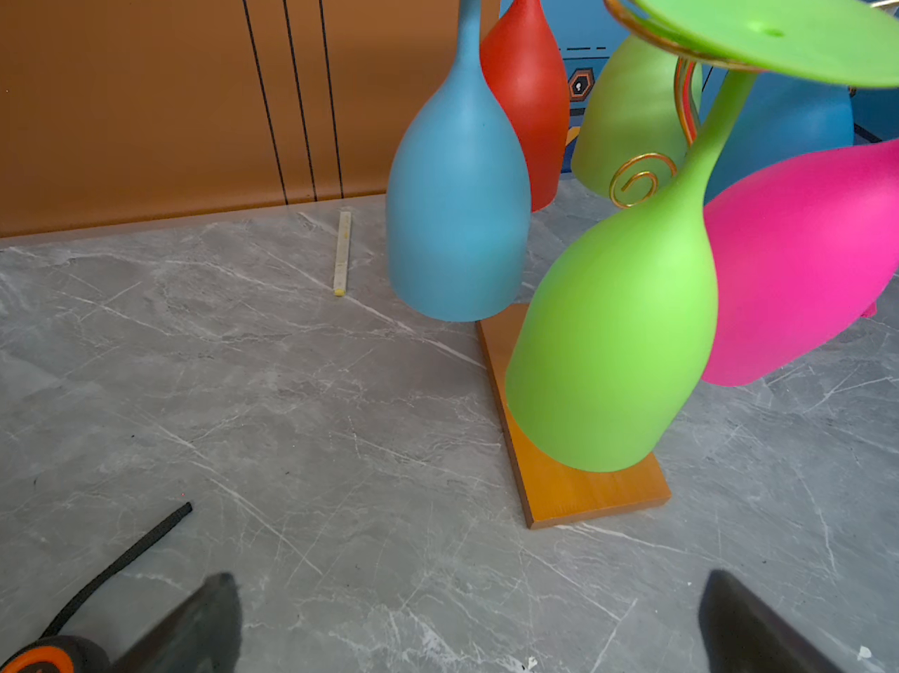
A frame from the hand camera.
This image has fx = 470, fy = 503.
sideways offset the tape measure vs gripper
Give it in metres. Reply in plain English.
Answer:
It's 0.235 meters left.
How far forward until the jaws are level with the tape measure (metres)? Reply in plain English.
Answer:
0.097 meters more.
